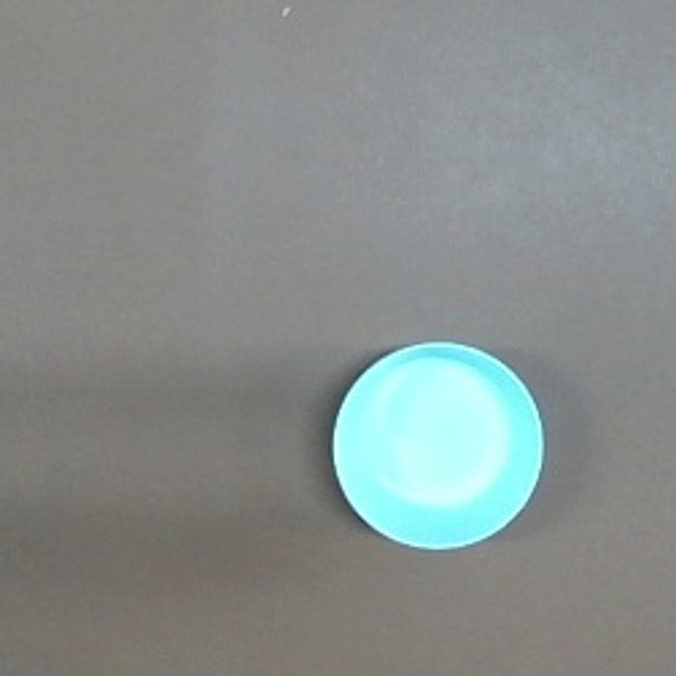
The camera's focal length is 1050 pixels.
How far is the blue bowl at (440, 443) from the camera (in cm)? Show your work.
True span ~ 12.2 cm
Edge pixels: (335, 445), (542, 445)
Span in the image = 542 - 335 = 207 px
Depth = focal length * true span / span in the image = 1050 * 12.2 / 207 = 61.9 cm
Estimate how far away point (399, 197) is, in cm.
61.5
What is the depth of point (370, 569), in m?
0.654
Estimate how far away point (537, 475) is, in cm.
63.9
